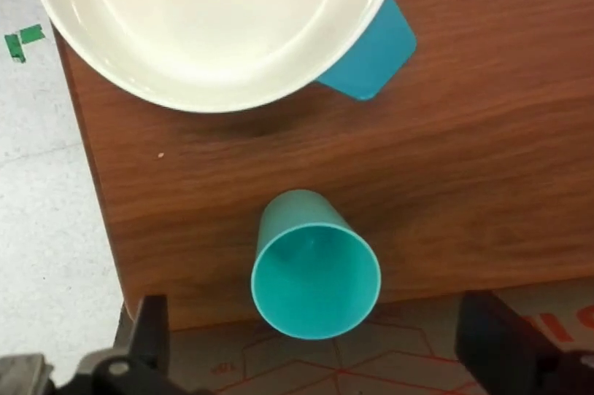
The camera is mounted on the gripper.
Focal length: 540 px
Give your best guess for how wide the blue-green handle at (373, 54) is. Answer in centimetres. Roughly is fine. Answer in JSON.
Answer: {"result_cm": 2}
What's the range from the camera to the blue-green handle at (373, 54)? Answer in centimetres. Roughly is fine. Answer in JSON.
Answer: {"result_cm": 19}
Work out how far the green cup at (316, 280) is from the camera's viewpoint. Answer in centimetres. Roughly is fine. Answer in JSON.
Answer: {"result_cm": 25}
